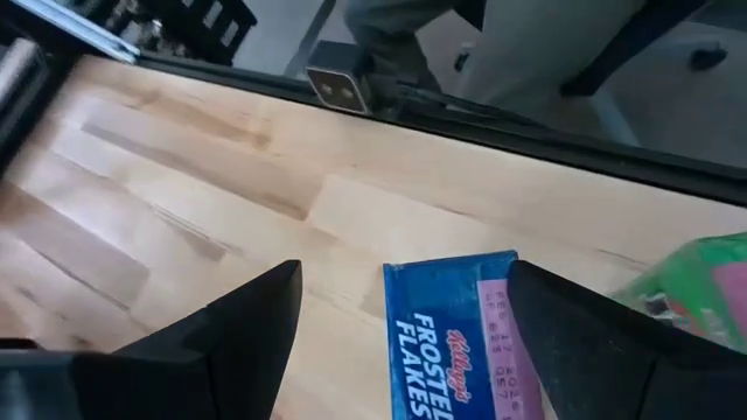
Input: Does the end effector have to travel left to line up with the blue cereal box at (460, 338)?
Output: No
